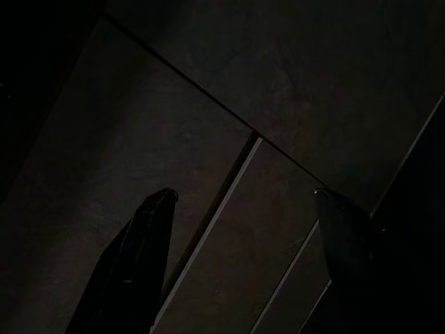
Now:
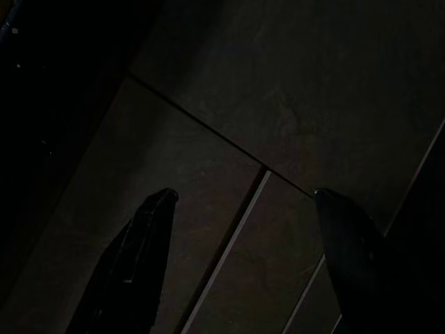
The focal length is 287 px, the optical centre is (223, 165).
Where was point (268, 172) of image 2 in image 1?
[259, 139]
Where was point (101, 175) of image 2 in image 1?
[76, 131]
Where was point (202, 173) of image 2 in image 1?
[188, 136]
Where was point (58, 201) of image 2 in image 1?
[28, 157]
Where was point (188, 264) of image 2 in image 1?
[172, 231]
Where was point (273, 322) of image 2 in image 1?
[260, 293]
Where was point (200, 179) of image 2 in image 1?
[186, 141]
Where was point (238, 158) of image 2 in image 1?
[228, 121]
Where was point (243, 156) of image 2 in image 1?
[232, 120]
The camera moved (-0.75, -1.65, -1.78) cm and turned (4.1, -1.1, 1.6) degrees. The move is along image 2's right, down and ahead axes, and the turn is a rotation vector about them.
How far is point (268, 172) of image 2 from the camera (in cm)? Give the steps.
In image 1: (259, 139)
Lens distortion: small
With the camera's turn undone = (259, 139) rotated by (-4.1, 1.1, -1.6) degrees = (264, 158)
Parallax in y = 158 - 172 = -14 px
Pixels from centre = 158 - 165 = -7 px
Depth = (focal length * move down - pixels from centre * move ahead) / parallax = (287 * (-1.65) - (-7) * (-1.78)) / (-14) = (-473.55 - 12.46) / (-14) = -486.01 / (-14) = 34.7 cm
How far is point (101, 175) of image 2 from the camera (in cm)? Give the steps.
In image 1: (76, 131)
Lens distortion: small
With the camera's turn undone = (76, 131) rotated by (-4.1, 1.1, -1.6) degrees = (83, 156)
Parallax in y = 156 - 175 = -19 px
Pixels from centre = 156 - 165 = -9 px
Depth = (focal length * move down - pixels from centre * move ahead) / parallax = (287 * (-1.65) - (-9) * (-1.78)) / (-19) = (-473.55 - 16.02) / (-19) = -489.57 / (-19) = 25.8 cm
